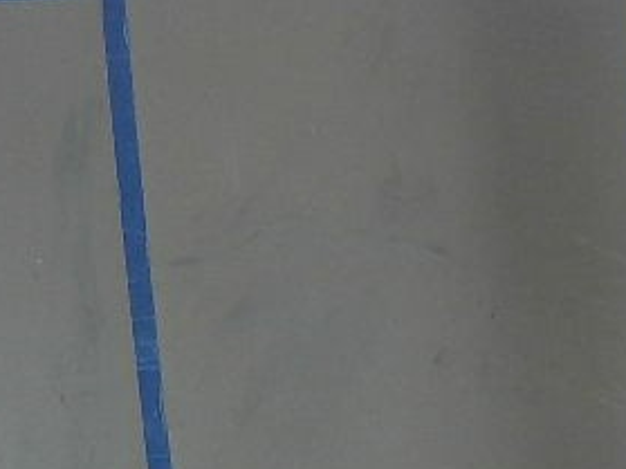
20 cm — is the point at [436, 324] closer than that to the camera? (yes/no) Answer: No
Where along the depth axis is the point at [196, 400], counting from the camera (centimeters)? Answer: 43.2 cm
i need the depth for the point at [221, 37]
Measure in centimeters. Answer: 44.4 cm
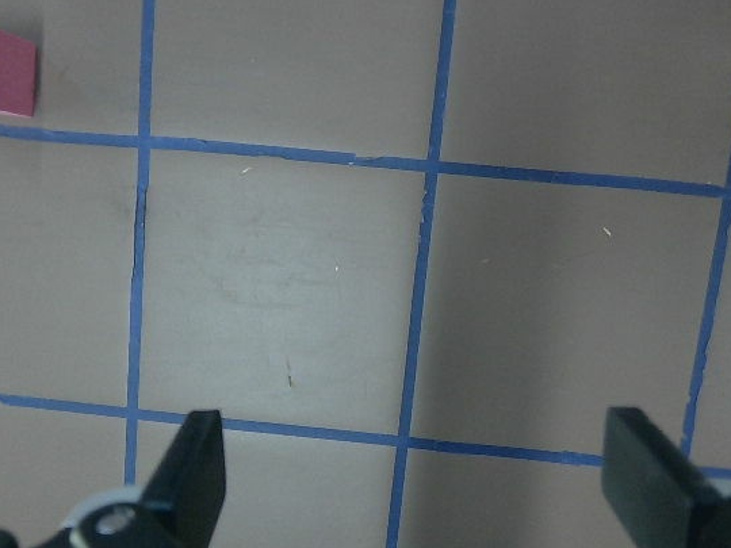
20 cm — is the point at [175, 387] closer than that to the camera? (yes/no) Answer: No
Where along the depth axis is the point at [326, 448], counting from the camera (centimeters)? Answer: 55.8 cm
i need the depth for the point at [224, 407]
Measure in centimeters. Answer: 55.7 cm
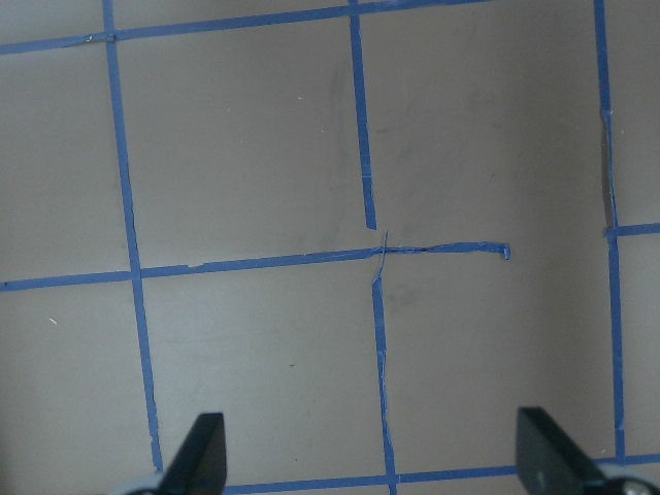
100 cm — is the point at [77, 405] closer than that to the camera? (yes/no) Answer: Yes
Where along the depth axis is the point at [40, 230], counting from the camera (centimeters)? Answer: 49.0 cm
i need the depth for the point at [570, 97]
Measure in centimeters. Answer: 46.2 cm
